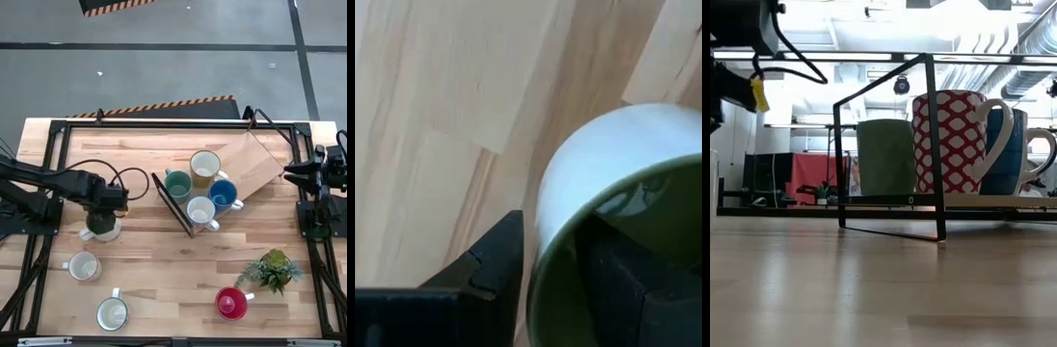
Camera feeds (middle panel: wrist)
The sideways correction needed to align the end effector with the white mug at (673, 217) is 6.1 centimeters to the right.
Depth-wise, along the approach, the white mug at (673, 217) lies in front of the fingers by 4.1 centimeters.
